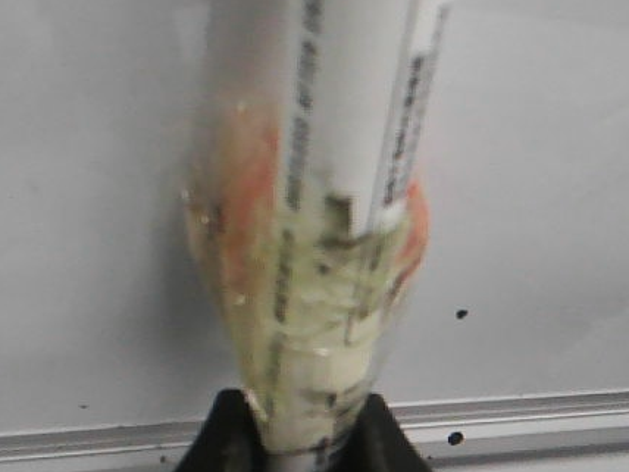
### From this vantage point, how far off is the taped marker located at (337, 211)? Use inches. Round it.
About 3 in.

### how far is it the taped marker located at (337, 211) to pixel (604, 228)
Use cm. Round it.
The distance is about 6 cm.

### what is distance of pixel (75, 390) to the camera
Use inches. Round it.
Maybe 5 in.

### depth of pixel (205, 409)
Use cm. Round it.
Estimated at 15 cm.

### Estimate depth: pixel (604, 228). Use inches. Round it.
The camera is 5 in from pixel (604, 228).

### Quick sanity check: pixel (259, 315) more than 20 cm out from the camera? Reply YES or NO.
NO

